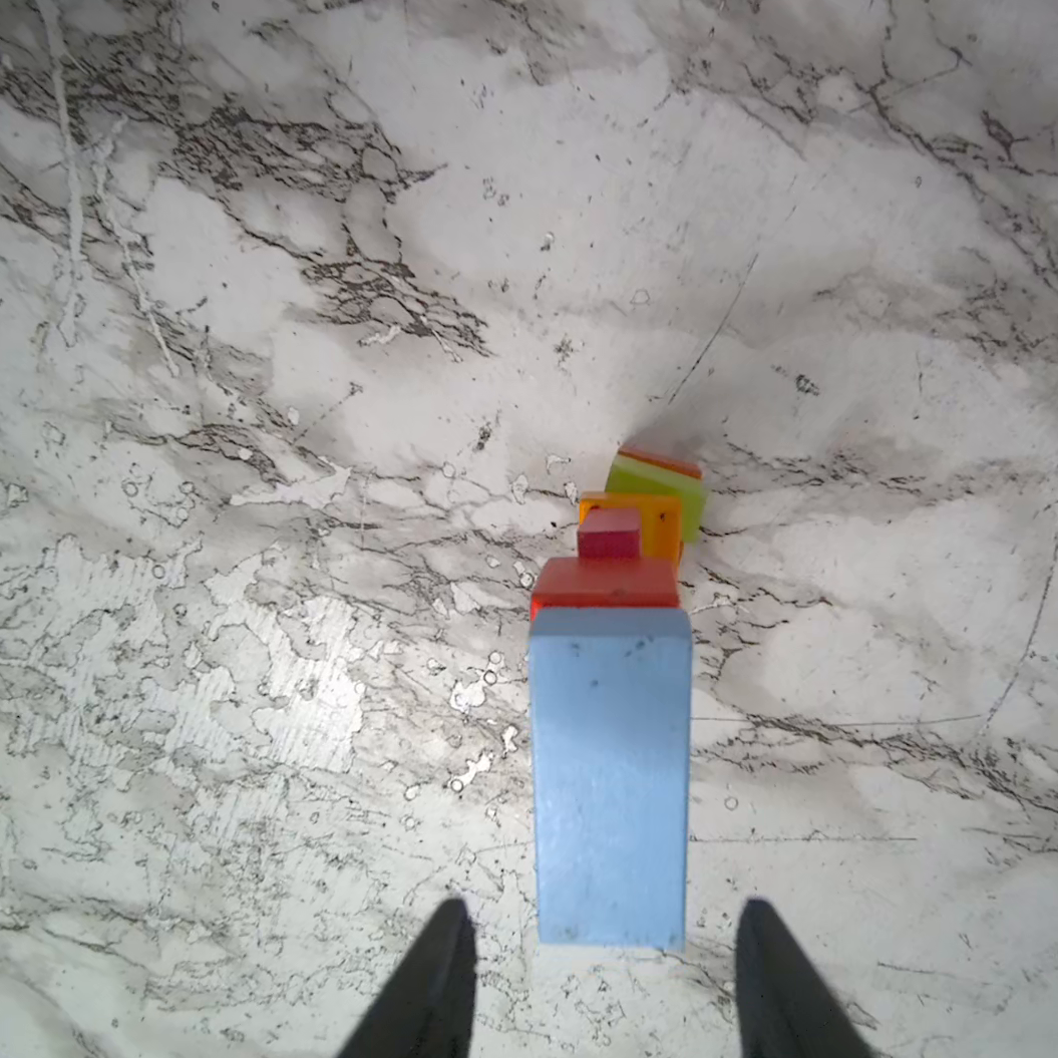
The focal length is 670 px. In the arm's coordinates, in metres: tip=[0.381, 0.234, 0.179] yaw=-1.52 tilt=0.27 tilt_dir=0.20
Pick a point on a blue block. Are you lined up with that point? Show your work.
Blue block: pixel (609, 772)
Spot straight below the gripper: (607, 817)
Offset right in the image ≈ 0.000 m
Offset up in the image ≈ 0.009 m
Image right, in the arm's axes = (cos(yaw), sin(yaw)) = (cos(-1.52), sin(-1.52)) = (0.051, -0.999)
Image up, in the arm's axes = (-sin(yaw), cos(yaw)) = (0.999, 0.051)
Move = offset right × image right + offset up × image up = 0.000 × (0.051, -0.999) + 0.009 × (0.999, 0.051) = (0.009, 0.000) m
New position = tip + move = (0.381, 0.234) + (0.009, 0.000) = (0.390, 0.234) m
Distance to move = √(0.009² + 0.000²) = 0.009 m
Lined up (within 0.02 m)? 0.009 < 0.02, so yes
